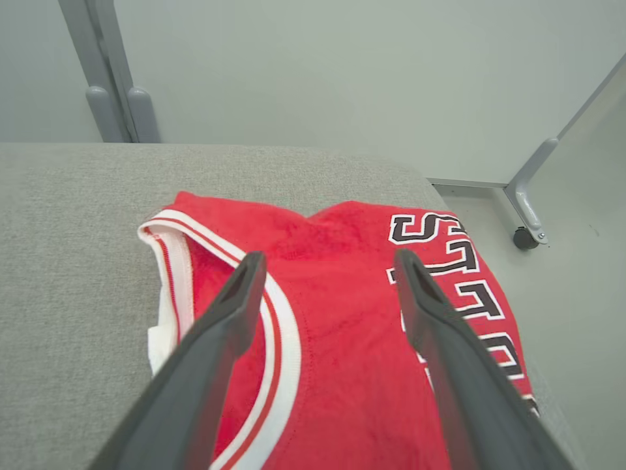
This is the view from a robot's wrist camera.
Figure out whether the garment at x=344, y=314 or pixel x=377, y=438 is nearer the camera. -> Pixel x=377, y=438
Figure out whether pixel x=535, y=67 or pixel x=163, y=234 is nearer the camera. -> Pixel x=163, y=234
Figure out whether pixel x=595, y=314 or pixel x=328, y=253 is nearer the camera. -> Pixel x=328, y=253
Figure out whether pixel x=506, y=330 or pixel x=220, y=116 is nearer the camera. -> Pixel x=506, y=330
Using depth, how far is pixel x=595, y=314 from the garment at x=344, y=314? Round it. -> 0.98 m
